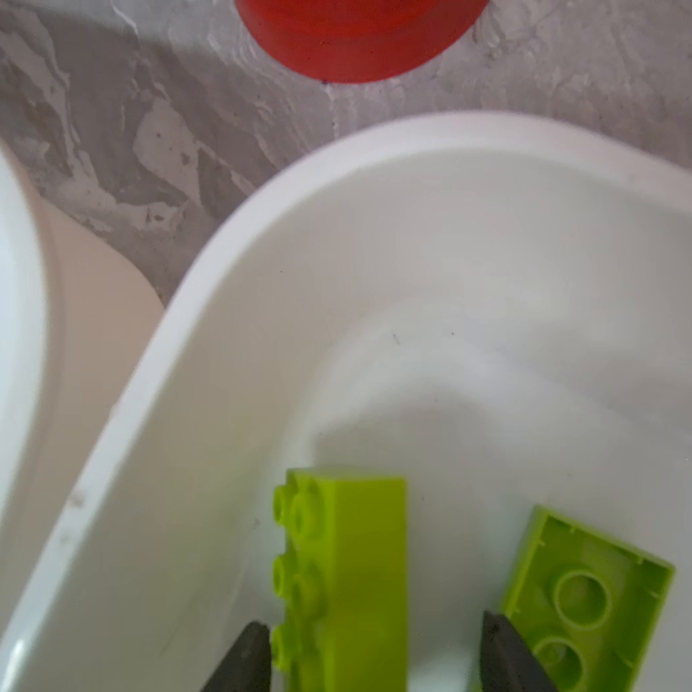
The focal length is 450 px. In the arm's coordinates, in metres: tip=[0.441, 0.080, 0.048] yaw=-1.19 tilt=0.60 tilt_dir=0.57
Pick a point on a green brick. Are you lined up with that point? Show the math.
Green brick: at (362, 552)
Going straight down, the gripper lands at: (381, 640)
Error right in the image ≈ -0.005 m
Error up in the image ≈ 0.018 m
Image right, in the arm's axes = (cos(yaw), sin(yaw)) = (cos(-1.19), sin(-1.19)) = (0.372, -0.928)
Image up, in the arm's axes = (-sin(yaw), cos(yaw)) = (0.928, 0.372)
Move = error right · image right + error up · image up = -0.005 · (0.372, -0.928) + 0.018 · (0.928, 0.372) = (0.015, 0.011) m
Goal = tip + move = (0.441, 0.080) + (0.015, 0.011) = (0.456, 0.091) m
Length of the move = √(0.015² + 0.011²) = 0.019 m
Lined up (within 0.02 m)? 0.019 < 0.02, so yes
